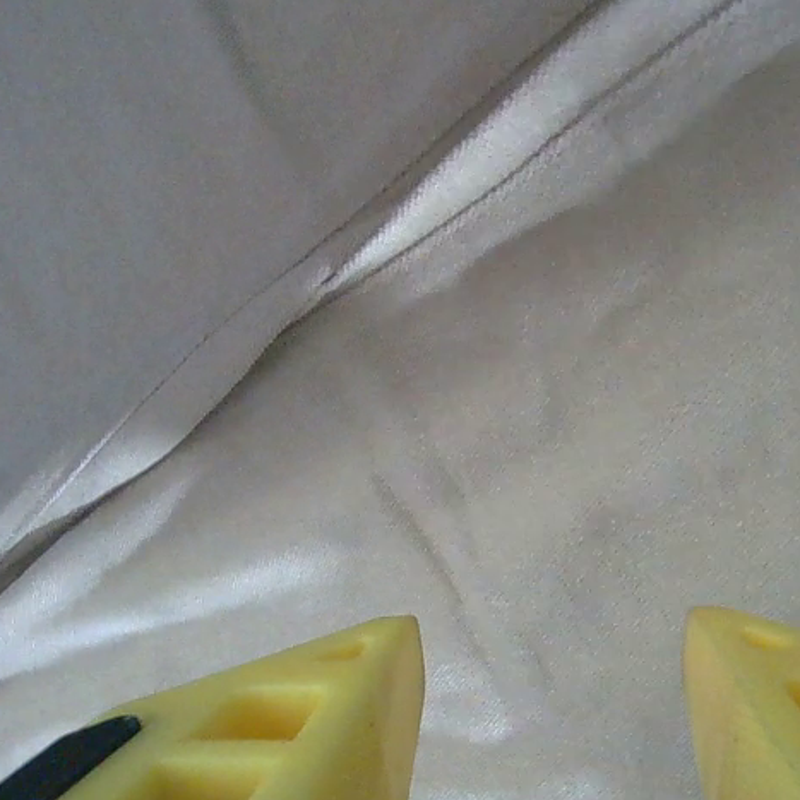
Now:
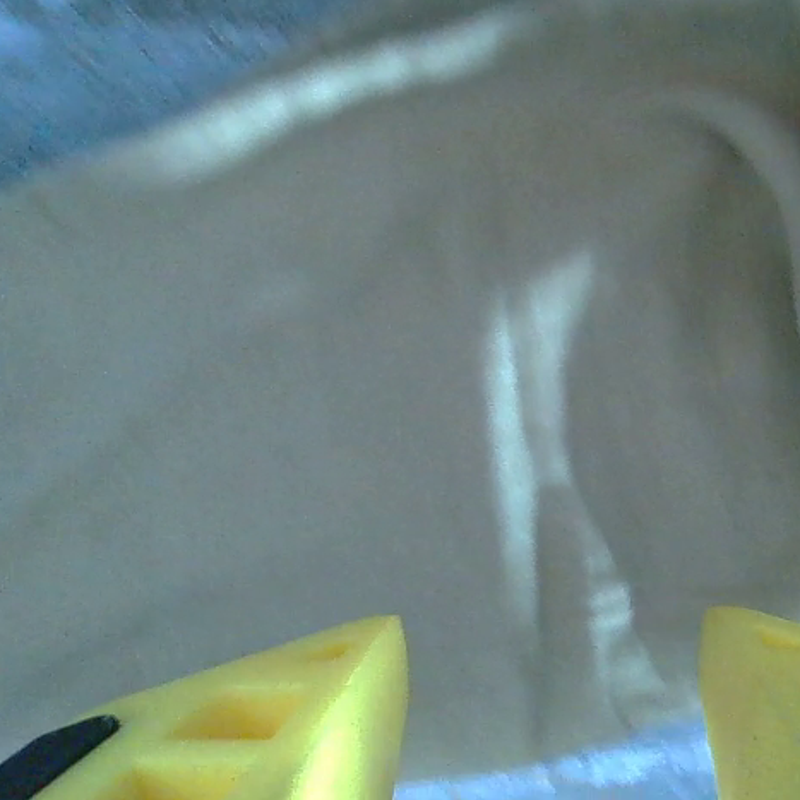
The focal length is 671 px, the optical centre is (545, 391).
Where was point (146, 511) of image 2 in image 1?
[67, 307]
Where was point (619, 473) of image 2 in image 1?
[383, 112]
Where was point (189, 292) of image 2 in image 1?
[32, 89]
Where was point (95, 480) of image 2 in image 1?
[30, 294]
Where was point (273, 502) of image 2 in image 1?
[141, 263]
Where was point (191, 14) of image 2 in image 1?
out of view
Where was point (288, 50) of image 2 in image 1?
out of view
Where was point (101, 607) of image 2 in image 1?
[66, 403]
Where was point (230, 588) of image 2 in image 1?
[136, 355]
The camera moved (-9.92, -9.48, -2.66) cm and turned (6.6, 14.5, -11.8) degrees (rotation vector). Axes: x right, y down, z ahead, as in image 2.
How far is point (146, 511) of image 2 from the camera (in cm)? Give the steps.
In image 1: (67, 307)
Lens distortion: small
Corrected for the turn = (67, 307) rotated by (-6.6, -14.5, 11.8) degrees = (-209, 235)
Disparity in x = -209 - 146 = -355 px
Pixels from centre = -209 - 545 = -754 px
Depth = (focal length · move right - pixels from centre · move ahead) / disparity = (671 · (-9.92) - (-754) · (-2.66)) / (-355) = (-6656.32 - 2005.64) / (-355) = -8661.96 / (-355) = 24.4 cm
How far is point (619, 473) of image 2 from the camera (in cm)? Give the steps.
In image 1: (383, 112)
Lens distortion: small
Corrected for the turn = (383, 112) rotated by (-6.6, -14.5, 11.8) degrees = (259, 133)
Disparity in x = 259 - 619 = -360 px
Pixels from centre = 259 - 545 = -286 px
Depth = (focal length · move right - pixels from centre · move ahead) / disparity = (671 · (-9.92) - (-286) · (-2.66)) / (-360) = (-6656.32 - 760.76) / (-360) = -7417.08 / (-360) = 20.6 cm
